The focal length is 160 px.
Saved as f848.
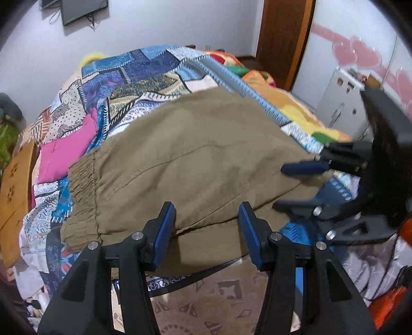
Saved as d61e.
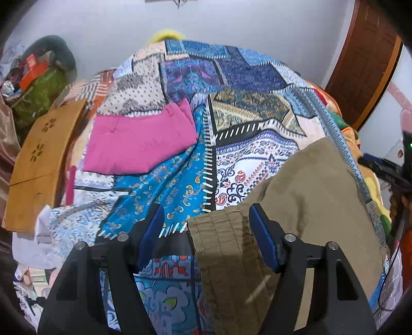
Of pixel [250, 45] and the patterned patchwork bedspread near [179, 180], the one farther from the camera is pixel [250, 45].
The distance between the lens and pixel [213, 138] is 28.1 cm.
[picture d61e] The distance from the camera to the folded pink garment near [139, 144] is 30.2 cm.
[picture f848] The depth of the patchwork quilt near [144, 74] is 49.4 cm.
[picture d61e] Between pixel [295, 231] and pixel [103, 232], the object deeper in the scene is pixel [103, 232].
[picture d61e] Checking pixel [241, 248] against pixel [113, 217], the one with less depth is pixel [241, 248].
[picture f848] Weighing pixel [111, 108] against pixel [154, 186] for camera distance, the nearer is pixel [154, 186].
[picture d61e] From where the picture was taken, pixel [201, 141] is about 28.8 cm away.
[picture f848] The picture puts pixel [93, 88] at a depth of 43.7 cm.
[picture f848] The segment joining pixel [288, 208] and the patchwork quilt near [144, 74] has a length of 61.4 cm.
